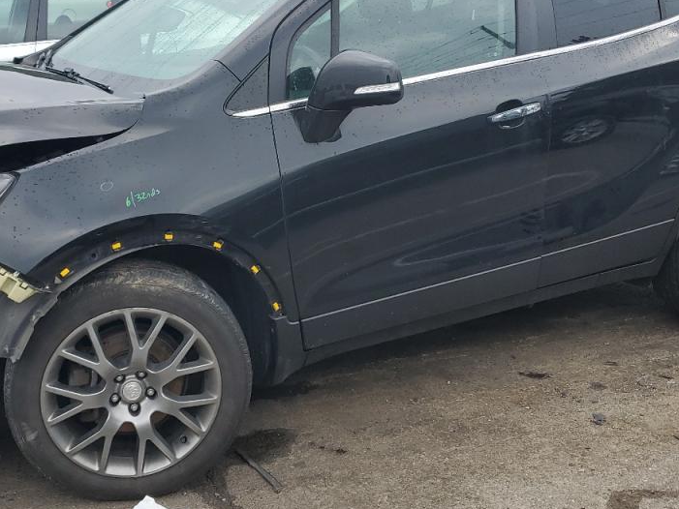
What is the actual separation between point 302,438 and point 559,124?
1572 mm

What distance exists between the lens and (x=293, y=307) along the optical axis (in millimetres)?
3542

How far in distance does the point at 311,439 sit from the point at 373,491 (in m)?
0.44

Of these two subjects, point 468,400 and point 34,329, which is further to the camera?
point 468,400

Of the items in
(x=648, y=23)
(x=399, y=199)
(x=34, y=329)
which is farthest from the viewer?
(x=648, y=23)

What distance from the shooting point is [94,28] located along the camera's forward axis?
4.42 m

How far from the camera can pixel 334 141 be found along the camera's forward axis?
3.50 meters

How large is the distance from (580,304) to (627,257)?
3.10 ft

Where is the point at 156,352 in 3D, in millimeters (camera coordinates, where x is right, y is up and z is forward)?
(-600, -322, 3296)

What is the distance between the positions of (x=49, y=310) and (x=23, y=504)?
2.31ft

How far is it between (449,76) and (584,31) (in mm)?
720

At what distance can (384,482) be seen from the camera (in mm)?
3512

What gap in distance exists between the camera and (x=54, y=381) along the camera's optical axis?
315 cm

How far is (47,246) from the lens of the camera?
3.00 m

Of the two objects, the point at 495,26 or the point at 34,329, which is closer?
the point at 34,329

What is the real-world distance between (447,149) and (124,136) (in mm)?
1199

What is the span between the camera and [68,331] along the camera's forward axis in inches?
123

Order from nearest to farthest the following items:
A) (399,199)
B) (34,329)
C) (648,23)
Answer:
(34,329) → (399,199) → (648,23)

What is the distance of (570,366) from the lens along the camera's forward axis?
179 inches

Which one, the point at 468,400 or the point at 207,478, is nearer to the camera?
the point at 207,478

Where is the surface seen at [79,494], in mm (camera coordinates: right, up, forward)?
(-851, -785, 3294)

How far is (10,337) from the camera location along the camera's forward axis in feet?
9.99

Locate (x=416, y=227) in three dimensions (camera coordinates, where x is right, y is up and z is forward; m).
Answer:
(0.28, 0.10, 3.72)
